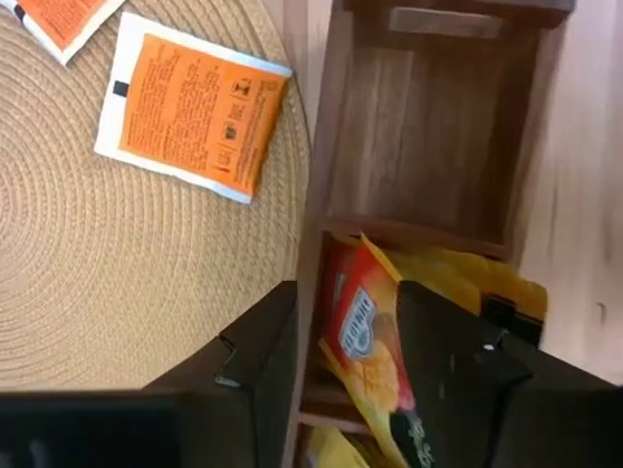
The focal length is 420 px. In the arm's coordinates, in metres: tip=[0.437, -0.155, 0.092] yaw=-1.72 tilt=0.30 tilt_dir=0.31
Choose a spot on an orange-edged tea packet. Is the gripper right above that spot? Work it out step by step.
Orange-edged tea packet: pixel (195, 92)
Going straight down, the gripper lands at: (360, 275)
Gap right in the picture ≈ -0.078 m
Gap up in the picture ≈ 0.074 m
Picture right, in the arm's axes = (cos(yaw), sin(yaw)) = (cos(-1.72), sin(-1.72)) = (-0.149, -0.989)
Picture up, in the arm's axes = (-sin(yaw), cos(yaw)) = (0.989, -0.149)
Move = gap right * picture right + gap up * picture up = -0.078 * (-0.149, -0.989) + 0.074 * (0.989, -0.149) = (0.085, 0.066) m
Goal = tip + move = (0.437, -0.155) + (0.085, 0.066) = (0.522, -0.089) m
Distance to move = sqrt(0.085^2 + 0.066^2) = 0.108 m
Lined up (within 0.02 m)? 0.108 >= 0.02, so no
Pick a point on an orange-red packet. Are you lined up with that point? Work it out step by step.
Orange-red packet: pixel (62, 21)
Going straight down, the gripper lands at: (360, 275)
Gap right in the picture ≈ -0.142 m
Gap up in the picture ≈ 0.109 m
Picture right, in the arm's axes = (cos(yaw), sin(yaw)) = (cos(-1.72), sin(-1.72)) = (-0.149, -0.989)
Picture up, in the arm's axes = (-sin(yaw), cos(yaw)) = (0.989, -0.149)
Move = gap right * picture right + gap up * picture up = -0.142 * (-0.149, -0.989) + 0.109 * (0.989, -0.149) = (0.129, 0.124) m
Goal = tip + move = (0.437, -0.155) + (0.129, 0.124) = (0.566, -0.031) m
Distance to move = sqrt(0.129^2 + 0.124^2) = 0.179 m
Lined up (within 0.02 m)? 0.179 >= 0.02, so no
